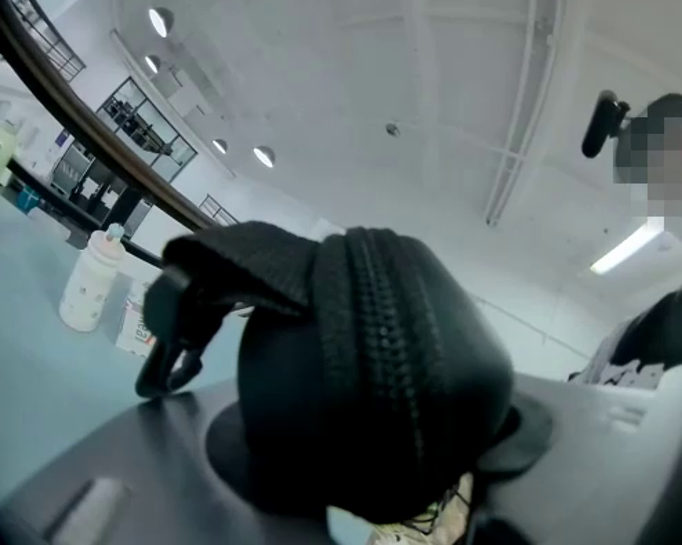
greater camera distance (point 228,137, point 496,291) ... point 228,137
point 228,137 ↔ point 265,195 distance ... 227 cm
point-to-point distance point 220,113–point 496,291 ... 797 cm
